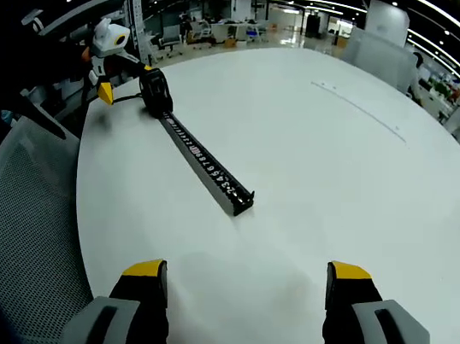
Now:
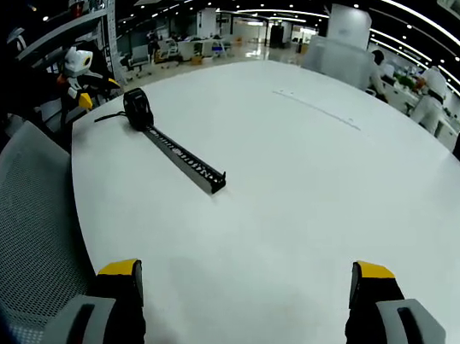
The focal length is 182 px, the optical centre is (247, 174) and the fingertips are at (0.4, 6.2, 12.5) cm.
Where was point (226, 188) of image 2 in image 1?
[252, 208]
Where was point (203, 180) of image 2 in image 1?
[225, 197]
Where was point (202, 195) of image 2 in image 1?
[220, 214]
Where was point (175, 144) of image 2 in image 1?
[194, 141]
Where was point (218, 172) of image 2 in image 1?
[245, 189]
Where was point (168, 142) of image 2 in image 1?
[185, 137]
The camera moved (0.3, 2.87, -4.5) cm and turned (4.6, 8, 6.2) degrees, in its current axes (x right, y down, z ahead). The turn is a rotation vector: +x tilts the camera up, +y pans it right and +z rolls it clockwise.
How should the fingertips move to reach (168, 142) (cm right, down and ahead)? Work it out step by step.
Same point in image 1: (185, 137)
Lens distortion: too large to triangulate
Depth ≈ 29.2 cm
Right of the camera ≈ -14.0 cm
Down from the camera ≈ -5.6 cm
Offset = (right, down, depth) − fingertips = (-14.0, -5.6, 29.2) − (0.4, 6.2, 12.5) = (-14.4, -11.8, 16.7) cm
Is that point where the fingertips would close? no
